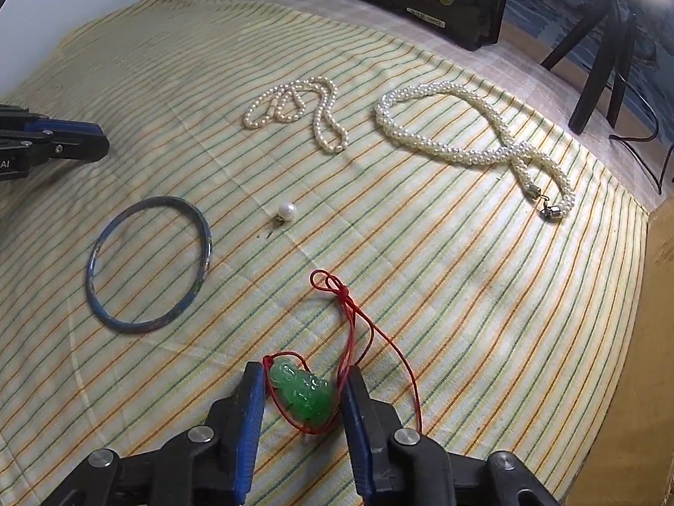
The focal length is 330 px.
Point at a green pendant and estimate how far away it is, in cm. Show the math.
Location: (305, 396)
Edge pixels: (289, 413), (311, 372)
Size in the image = √((311 − 289)² + (413 − 372)²) = 47 px
True size ≈ 1.8 cm
Depth = focal length × true size ÷ size in the image = 330 × 1.8 ÷ 47 = 12.6 cm
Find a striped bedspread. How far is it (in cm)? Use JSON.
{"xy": [510, 313], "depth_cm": 13.0}
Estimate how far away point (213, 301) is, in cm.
13.7
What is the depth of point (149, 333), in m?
0.13
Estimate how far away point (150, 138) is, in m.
0.18
